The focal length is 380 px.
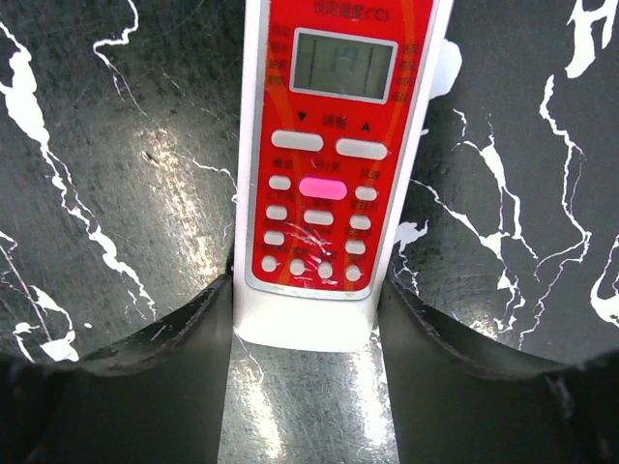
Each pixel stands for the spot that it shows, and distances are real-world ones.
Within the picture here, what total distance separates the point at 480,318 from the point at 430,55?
0.364ft

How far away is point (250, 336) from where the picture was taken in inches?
5.61

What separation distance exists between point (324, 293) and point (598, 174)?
0.349ft

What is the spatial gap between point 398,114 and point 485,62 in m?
0.037

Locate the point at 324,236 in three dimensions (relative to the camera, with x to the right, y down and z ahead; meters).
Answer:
(0.004, 0.000, 0.123)

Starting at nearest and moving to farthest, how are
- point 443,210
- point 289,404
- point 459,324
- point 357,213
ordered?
point 459,324
point 357,213
point 443,210
point 289,404

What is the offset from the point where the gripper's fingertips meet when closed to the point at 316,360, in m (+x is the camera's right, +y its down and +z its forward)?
(0.003, 0.037, 0.022)

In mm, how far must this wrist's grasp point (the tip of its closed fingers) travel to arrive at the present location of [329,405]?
73

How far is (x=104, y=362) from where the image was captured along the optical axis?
2.62 inches

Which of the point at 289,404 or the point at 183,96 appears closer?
the point at 183,96

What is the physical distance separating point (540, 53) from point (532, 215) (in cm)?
5.6

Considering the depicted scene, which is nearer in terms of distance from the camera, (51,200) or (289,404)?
(51,200)

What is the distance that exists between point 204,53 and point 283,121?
36 mm

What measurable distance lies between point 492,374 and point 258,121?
85 millimetres

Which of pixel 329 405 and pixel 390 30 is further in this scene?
pixel 329 405

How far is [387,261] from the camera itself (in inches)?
5.11

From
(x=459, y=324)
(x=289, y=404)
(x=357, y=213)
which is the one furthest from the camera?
(x=289, y=404)

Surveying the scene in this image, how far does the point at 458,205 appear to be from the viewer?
0.455ft

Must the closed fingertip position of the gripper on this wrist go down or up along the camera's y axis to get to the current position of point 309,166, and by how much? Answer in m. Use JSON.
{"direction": "up", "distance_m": 0.040}

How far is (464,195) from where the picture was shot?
5.40 inches

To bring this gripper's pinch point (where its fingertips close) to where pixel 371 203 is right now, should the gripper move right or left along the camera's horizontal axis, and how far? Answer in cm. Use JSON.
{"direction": "right", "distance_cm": 2.0}

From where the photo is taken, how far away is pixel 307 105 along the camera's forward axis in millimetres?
105

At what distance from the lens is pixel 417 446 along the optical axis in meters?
0.093

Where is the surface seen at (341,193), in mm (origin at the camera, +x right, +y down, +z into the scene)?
(9, -13, 116)

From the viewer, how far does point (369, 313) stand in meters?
0.138

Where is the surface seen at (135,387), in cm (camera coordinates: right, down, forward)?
(-2.9, 2.4, 6.0)

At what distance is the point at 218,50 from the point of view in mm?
115
